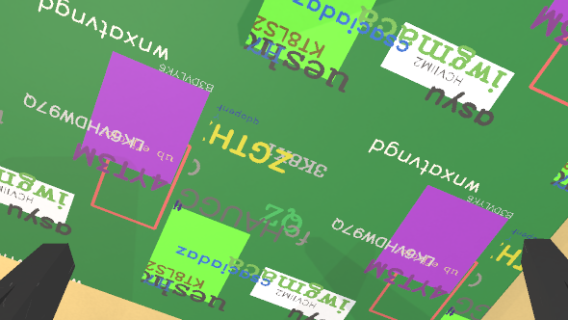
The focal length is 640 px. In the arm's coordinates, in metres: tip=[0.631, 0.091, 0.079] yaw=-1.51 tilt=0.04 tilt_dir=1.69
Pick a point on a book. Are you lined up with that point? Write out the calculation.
Book: at (323, 66)
Going straight down, the gripper lands at: (321, 102)
Offset right in the image ~ 0.000 m
Offset up in the image ~ 0.008 m
Image right, in the arm's axes = (cos(yaw), sin(yaw)) = (cos(-1.51), sin(-1.51)) = (0.061, -0.998)
Image up, in the arm's axes = (-sin(yaw), cos(yaw)) = (0.998, 0.061)
Move = offset right * image right + offset up * image up = 0.000 * (0.061, -0.998) + 0.008 * (0.998, 0.061) = (0.008, 0.000) m
Goal = tip + move = (0.631, 0.091) + (0.008, 0.000) = (0.639, 0.091) m
Distance to move = sqrt(0.008**2 + 0.000**2) = 0.008 m
Lined up (within 0.02 m)? 0.008 < 0.02, so yes
